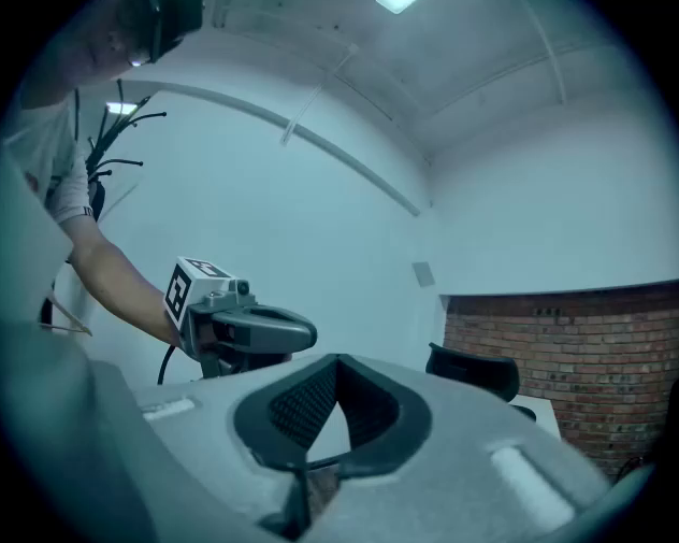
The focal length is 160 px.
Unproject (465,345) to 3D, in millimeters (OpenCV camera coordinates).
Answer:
(1063, 626, 1098)

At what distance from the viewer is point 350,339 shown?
99.7 cm

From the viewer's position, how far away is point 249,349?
5.18 inches

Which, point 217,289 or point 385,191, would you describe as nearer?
point 217,289

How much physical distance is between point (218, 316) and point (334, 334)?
2.890 feet

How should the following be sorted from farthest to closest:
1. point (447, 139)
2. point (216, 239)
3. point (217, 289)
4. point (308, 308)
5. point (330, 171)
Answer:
point (447, 139), point (330, 171), point (308, 308), point (216, 239), point (217, 289)

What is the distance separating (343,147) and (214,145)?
86.4 centimetres

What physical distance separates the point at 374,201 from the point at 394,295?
2.509ft

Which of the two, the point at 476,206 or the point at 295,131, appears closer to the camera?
the point at 295,131

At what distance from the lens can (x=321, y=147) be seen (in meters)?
1.01

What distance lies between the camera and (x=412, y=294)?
53.77 inches

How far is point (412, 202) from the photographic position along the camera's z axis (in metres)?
1.42

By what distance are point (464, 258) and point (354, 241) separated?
100.7cm

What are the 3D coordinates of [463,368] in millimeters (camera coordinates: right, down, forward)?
(434, 339, 437)

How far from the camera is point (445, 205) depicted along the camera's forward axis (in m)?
1.48

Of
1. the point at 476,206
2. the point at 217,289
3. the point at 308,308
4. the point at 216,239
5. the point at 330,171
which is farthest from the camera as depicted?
the point at 476,206

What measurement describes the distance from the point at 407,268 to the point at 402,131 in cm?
172.1

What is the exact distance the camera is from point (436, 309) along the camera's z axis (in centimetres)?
129.5

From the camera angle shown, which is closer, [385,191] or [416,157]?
[385,191]

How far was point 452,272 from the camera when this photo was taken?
1275mm

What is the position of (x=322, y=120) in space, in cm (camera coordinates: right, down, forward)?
(-12.8, -114.6, 97.4)

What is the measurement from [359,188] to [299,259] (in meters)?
0.73

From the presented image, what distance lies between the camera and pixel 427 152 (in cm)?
173.0
